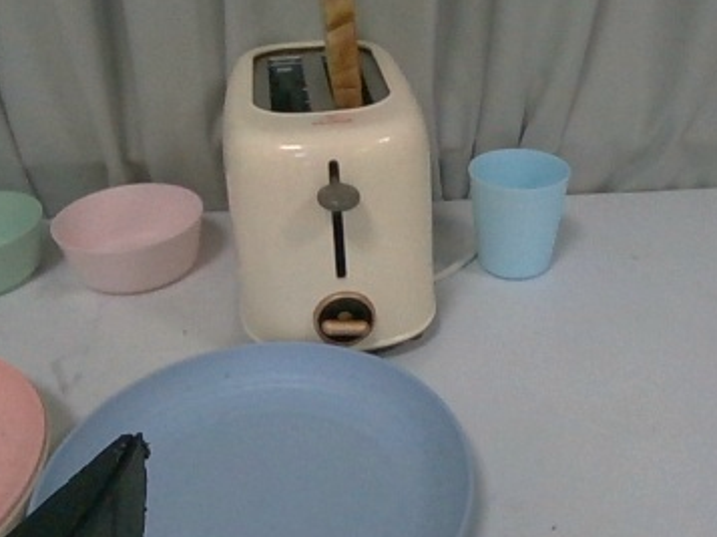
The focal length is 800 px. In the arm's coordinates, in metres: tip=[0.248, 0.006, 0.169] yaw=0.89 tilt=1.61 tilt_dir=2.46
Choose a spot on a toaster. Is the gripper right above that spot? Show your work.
Toaster: at (328, 180)
Going straight down, the gripper lands: below the image
Error right in the image: about -0.041 m
Error up in the image: about 0.366 m
Image right, in the arm's axes = (cos(yaw), sin(yaw)) = (cos(0.89), sin(0.89)) = (0.629, 0.777)
Image up, in the arm's axes = (-sin(yaw), cos(yaw)) = (-0.777, 0.629)
Move = error right * image right + error up * image up = -0.041 * (0.629, 0.777) + 0.366 * (-0.777, 0.629) = (-0.310, 0.198) m
Target = tip + move = (0.248, 0.006) + (-0.310, 0.198) = (-0.062, 0.204) m
Length of the move = sqrt((-0.310)^2 + 0.198^2) = 0.368 m
Lined up (within 0.02 m)? 0.368 >= 0.02, so no
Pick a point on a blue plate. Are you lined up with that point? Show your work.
Blue plate: at (310, 471)
Going straight down, the gripper lands: below the image
Error right in the image: about -0.054 m
Error up in the image: about 0.267 m
Image right, in the arm's axes = (cos(yaw), sin(yaw)) = (cos(0.89), sin(0.89)) = (0.629, 0.777)
Image up, in the arm's axes = (-sin(yaw), cos(yaw)) = (-0.777, 0.629)
Move = error right * image right + error up * image up = -0.054 * (0.629, 0.777) + 0.267 * (-0.777, 0.629) = (-0.241, 0.126) m
Target = tip + move = (0.248, 0.006) + (-0.241, 0.126) = (0.007, 0.132) m
Length of the move = sqrt((-0.241)^2 + 0.126^2) = 0.272 m
Lined up (within 0.02 m)? 0.272 >= 0.02, so no
